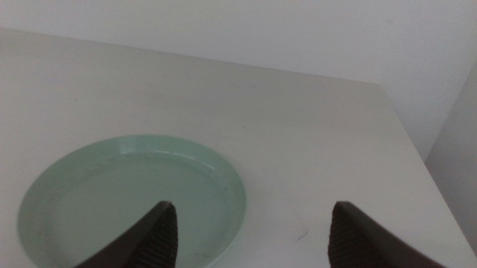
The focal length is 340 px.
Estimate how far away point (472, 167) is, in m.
0.56
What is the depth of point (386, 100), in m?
0.57
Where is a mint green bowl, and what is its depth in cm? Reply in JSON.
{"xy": [127, 197], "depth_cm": 31.8}
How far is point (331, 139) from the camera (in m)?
0.45
